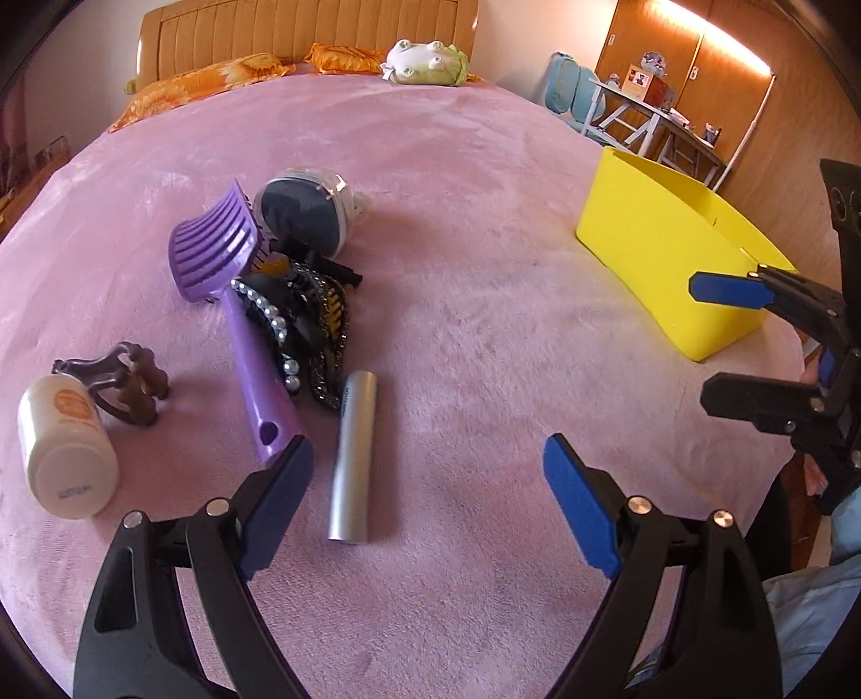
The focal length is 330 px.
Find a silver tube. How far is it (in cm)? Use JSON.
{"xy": [348, 518], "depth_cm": 11.8}
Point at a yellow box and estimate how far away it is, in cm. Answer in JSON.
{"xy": [653, 224], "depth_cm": 24.2}
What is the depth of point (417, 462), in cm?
14.5
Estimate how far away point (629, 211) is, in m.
0.27
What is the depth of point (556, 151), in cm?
57.5
